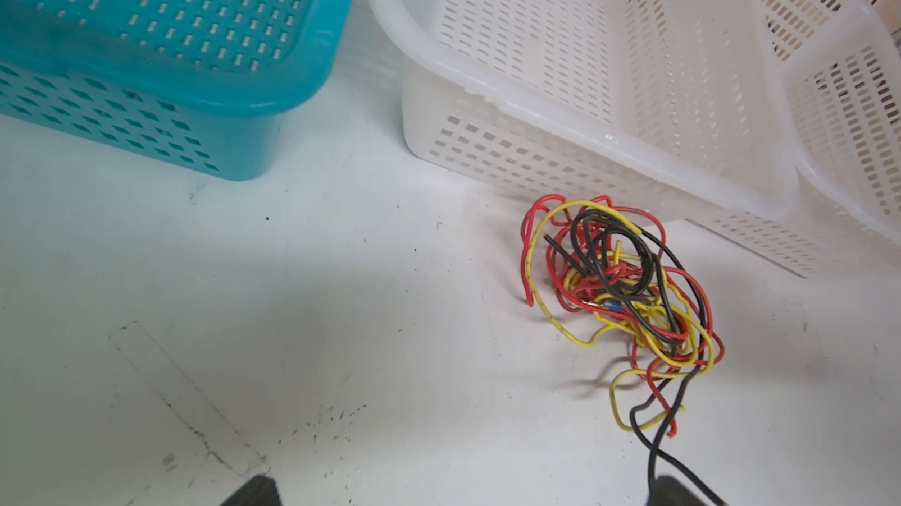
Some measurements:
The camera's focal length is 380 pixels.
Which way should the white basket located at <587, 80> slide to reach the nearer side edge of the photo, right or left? right
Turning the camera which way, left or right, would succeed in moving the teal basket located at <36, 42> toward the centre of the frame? left
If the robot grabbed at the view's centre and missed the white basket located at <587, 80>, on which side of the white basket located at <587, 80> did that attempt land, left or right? left
